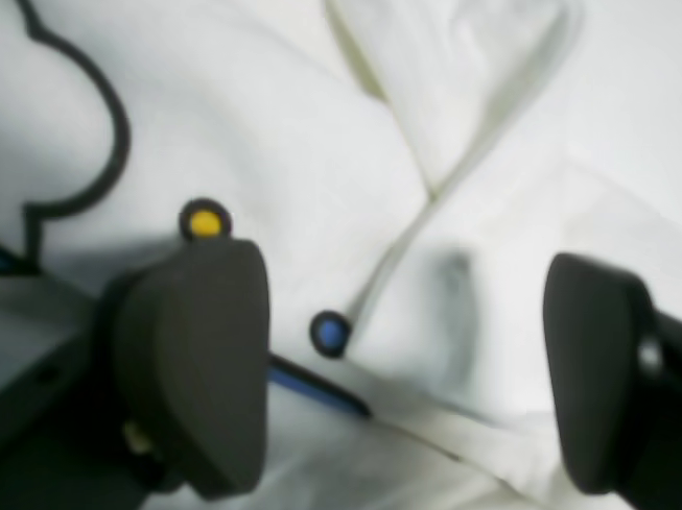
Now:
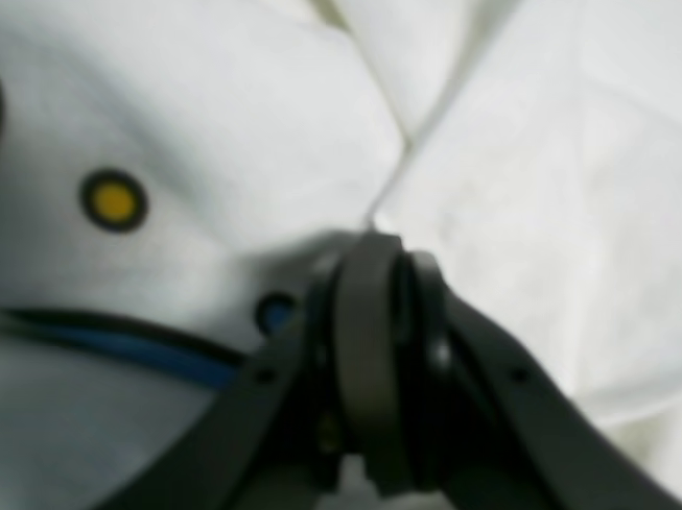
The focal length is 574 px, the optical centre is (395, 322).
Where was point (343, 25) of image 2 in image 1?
[384, 99]
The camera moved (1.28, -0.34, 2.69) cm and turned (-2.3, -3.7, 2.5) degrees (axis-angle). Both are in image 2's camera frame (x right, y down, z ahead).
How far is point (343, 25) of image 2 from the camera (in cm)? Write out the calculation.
Match in image 1: (384, 99)
Lens distortion: small
Without the rotation = (384, 99) rotated by (2.3, 3.7, -2.5) degrees = (411, 72)
Shift in x = 411 - 343 = 68 px
Pixels from centre = 411 - 395 = 16 px
Depth = (focal length * move right - pixels from centre * move ahead) / shift = (574 * 1.28 - 16 * 2.69) / 68 = (734.72 - 43.04) / 68 = 691.68 / 68 = 10.2 cm
